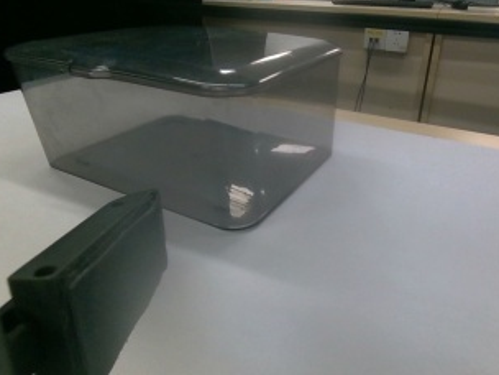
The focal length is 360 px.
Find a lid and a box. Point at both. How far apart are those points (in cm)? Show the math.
Lid: pixel (201, 60), depth ≈ 22.7 cm
Box: pixel (186, 111), depth ≈ 20.9 cm
Offset across the image ≈ 3.6 cm
Depth offset = 22.7 - 20.9 = 1.8 cm
Straight-line distance = √(offset across the image² + depth offset²) = √(3.6² + 1.8²) = 4.0 cm
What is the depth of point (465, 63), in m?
1.34
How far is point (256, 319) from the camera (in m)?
0.18
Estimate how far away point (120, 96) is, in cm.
22.9
